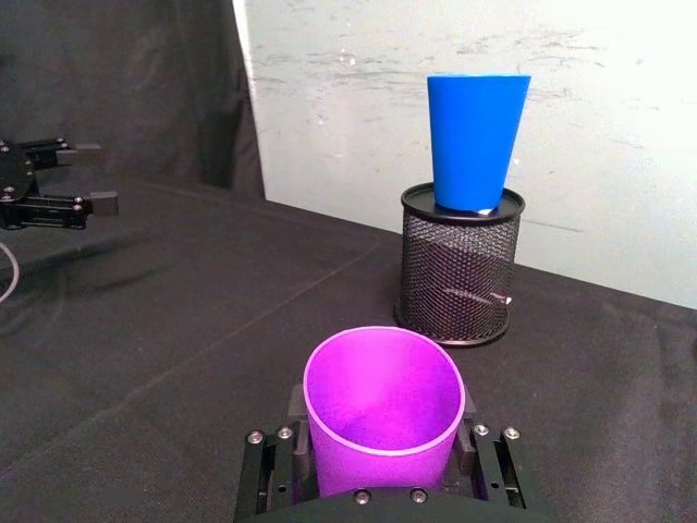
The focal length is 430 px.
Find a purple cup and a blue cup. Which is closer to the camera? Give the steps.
Purple cup: at (383, 389), depth ≈ 16.8 cm
Blue cup: at (475, 111), depth ≈ 24.9 cm
Depths: 16.8 < 24.9
Answer: purple cup
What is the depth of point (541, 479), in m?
0.209
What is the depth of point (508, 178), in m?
0.674
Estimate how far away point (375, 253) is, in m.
0.459
